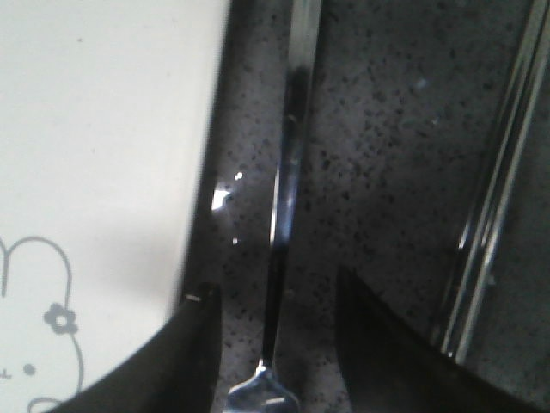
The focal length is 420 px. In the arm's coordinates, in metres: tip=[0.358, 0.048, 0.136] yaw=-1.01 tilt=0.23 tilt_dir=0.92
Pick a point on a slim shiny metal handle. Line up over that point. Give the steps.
Slim shiny metal handle: at (281, 211)
Where the gripper would land: (288, 281)
Gap right in the picture ≈ -0.002 m
Gap up in the picture ≈ 0.024 m
Picture right, in the arm's axes = (cos(yaw), sin(yaw)) = (cos(-1.01), sin(-1.01)) = (0.532, -0.847)
Picture up, in the arm's axes = (-sin(yaw), cos(yaw)) = (0.847, 0.532)
Move = gap right × picture right + gap up × picture up = -0.002 × (0.532, -0.847) + 0.024 × (0.847, 0.532) = (0.019, 0.014) m
Goal = tip + move = (0.358, 0.048) + (0.019, 0.014) = (0.377, 0.062) m
Distance to move = √(0.019² + 0.014²) = 0.024 m
Lined up to begin with (within 0.02 m)? 0.024 ≥ 0.02, so no
